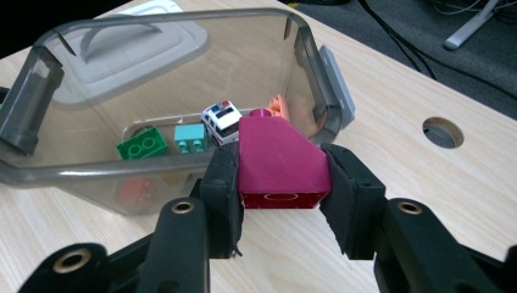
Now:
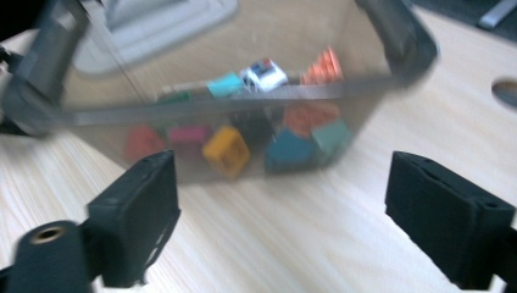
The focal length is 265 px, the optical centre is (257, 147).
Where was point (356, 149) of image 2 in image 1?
hidden
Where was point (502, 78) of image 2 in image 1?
[433, 116]
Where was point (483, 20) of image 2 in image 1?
[448, 41]
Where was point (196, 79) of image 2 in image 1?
[165, 112]
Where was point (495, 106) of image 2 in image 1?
[424, 144]
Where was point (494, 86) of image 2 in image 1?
[426, 123]
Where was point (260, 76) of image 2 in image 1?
[219, 116]
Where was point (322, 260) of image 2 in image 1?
[266, 282]
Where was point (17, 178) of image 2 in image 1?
out of view
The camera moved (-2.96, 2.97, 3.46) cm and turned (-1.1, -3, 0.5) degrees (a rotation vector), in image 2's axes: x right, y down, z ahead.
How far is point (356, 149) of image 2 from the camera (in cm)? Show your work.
Match in image 1: hidden, so can't triangulate
Depth by eye: about 25.9 cm
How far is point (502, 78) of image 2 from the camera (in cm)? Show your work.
Match in image 1: (433, 116)
Lens distortion: small
Corrected for the turn = (433, 116) rotated by (1.1, 3, -0.5) degrees = (454, 108)
Parallax in x = 454 - 502 = -48 px
Pixels from centre = 454 - 257 = 197 px
Depth = (focal length * move right - pixels from centre * move ahead) / parallax = (265 * (-2.96) - 197 * 3.46) / (-48) = (-784.4 - 681.62) / (-48) = -1466.02 / (-48) = 30.5 cm
